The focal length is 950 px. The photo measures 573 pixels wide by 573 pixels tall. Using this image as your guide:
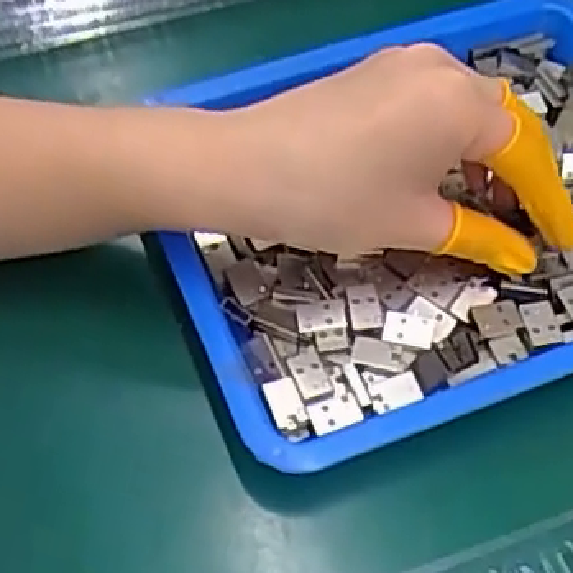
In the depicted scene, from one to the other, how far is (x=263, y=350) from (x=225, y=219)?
0.053 metres

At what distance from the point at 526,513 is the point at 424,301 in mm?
84

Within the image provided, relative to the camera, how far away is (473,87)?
1.037 feet

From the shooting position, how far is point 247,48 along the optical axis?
45.8 cm

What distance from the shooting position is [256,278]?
0.363 m

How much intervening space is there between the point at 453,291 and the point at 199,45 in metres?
0.183

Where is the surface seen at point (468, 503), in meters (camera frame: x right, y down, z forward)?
(0.063, 0.075, 0.325)

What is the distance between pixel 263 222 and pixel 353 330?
59 mm

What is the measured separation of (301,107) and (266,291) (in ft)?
0.244

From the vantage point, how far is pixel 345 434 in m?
0.318

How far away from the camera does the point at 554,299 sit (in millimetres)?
351

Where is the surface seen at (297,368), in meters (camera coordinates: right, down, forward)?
(0.004, 0.030, 0.340)

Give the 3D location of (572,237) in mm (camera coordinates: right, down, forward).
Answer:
(105, -18, 347)

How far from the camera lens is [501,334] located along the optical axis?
34.8cm

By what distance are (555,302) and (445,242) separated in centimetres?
5.1

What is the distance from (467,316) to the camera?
35.2 cm

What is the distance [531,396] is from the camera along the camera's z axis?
33.0cm

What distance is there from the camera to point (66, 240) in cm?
34.3
